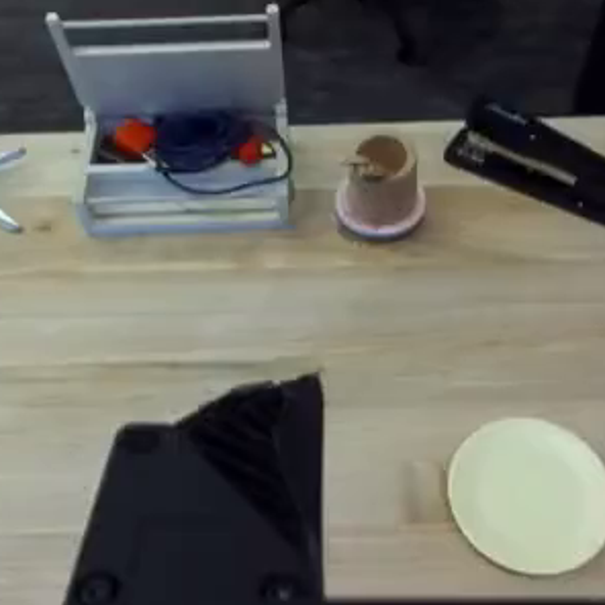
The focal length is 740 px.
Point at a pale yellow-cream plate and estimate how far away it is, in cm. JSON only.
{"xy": [530, 493], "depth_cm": 52.6}
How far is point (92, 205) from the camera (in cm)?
65.6
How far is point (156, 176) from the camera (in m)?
0.651
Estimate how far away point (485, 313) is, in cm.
61.3
